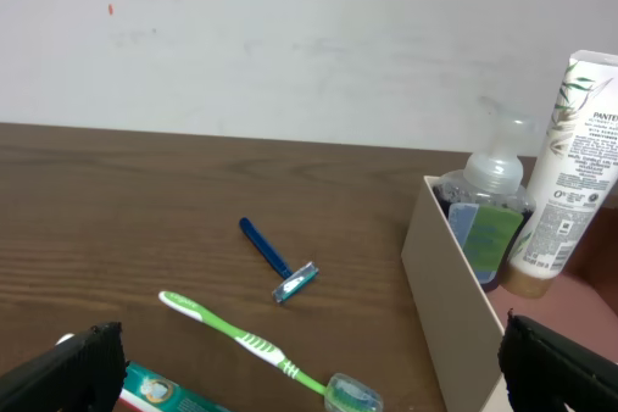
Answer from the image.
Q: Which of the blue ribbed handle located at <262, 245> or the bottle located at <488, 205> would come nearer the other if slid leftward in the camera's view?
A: The bottle
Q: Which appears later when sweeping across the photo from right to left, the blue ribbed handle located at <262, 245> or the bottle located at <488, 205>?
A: The blue ribbed handle
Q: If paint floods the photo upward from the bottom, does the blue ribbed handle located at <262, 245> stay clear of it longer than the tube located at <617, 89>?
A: No
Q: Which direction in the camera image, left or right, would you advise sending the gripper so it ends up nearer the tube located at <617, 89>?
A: Right
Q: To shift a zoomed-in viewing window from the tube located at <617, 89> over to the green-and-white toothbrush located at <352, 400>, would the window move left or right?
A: Left
